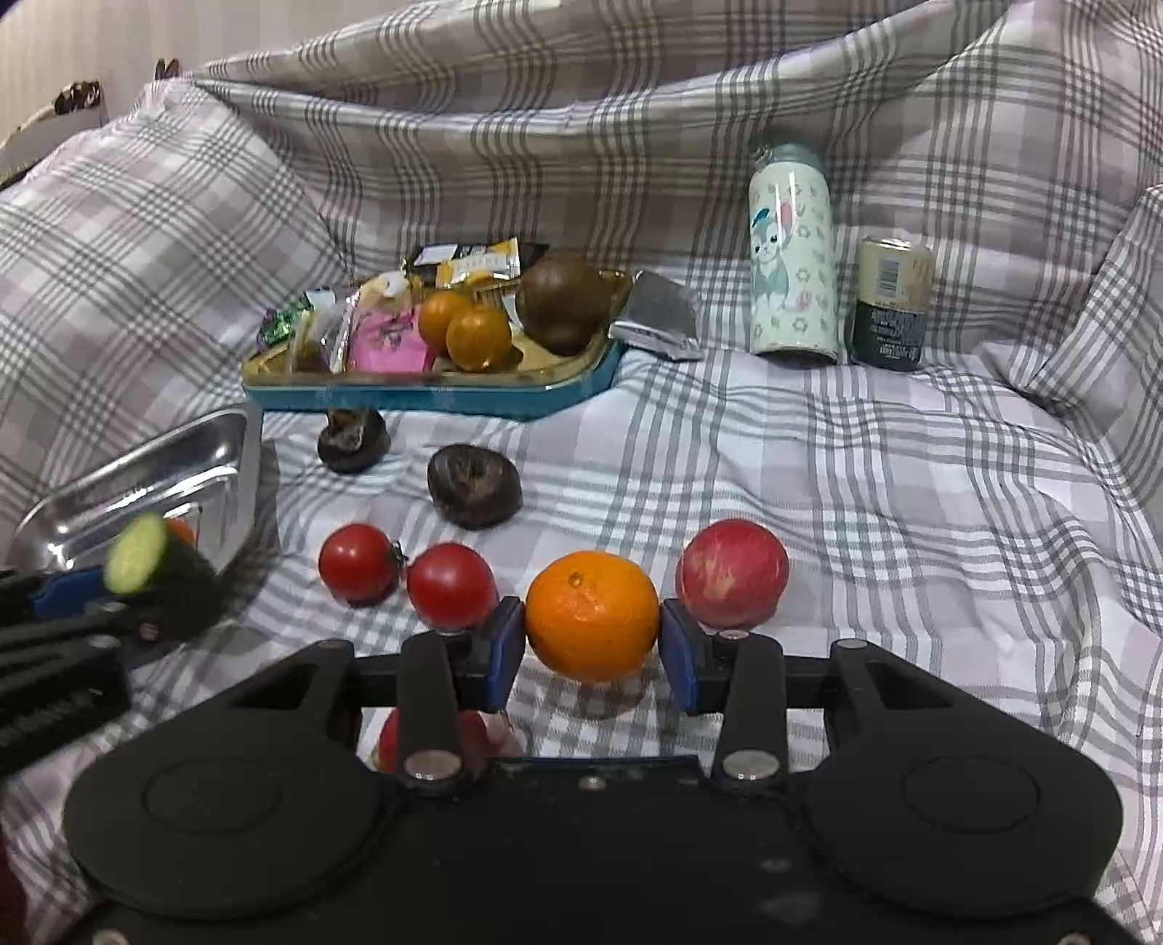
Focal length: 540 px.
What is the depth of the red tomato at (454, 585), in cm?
21.2
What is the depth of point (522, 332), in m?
0.351
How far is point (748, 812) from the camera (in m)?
0.049
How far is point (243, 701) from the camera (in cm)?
6.3
